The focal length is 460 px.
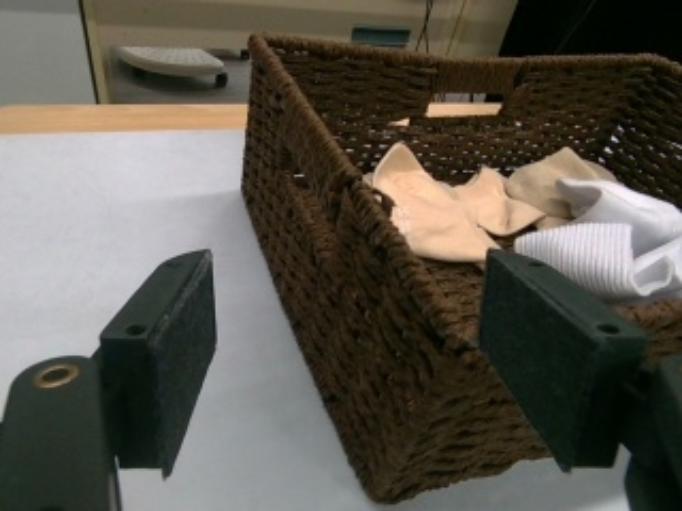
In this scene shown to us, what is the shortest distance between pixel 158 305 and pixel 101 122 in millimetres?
451

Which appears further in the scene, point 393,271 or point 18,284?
point 18,284

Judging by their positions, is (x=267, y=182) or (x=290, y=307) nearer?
(x=290, y=307)

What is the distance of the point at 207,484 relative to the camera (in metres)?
0.207

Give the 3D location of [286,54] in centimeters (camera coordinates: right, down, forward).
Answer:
(-3.8, -13.8, 31.4)

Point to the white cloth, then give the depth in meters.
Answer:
(616, 241), 0.309 meters

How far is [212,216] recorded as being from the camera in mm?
346

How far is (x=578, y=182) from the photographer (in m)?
0.367

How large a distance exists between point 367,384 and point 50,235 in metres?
0.242

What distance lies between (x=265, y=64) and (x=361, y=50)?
90 millimetres

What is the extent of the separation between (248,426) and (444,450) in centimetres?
9.8

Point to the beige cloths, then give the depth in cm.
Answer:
(435,209), 36.0 cm

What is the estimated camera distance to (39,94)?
125.7cm

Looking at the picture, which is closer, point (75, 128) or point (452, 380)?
point (452, 380)

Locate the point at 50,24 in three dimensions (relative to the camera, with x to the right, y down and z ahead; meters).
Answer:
(-0.770, -0.613, 1.154)

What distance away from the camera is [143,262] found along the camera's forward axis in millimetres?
298

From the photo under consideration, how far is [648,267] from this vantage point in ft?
0.974

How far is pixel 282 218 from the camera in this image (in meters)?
0.278

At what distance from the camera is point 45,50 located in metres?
1.190
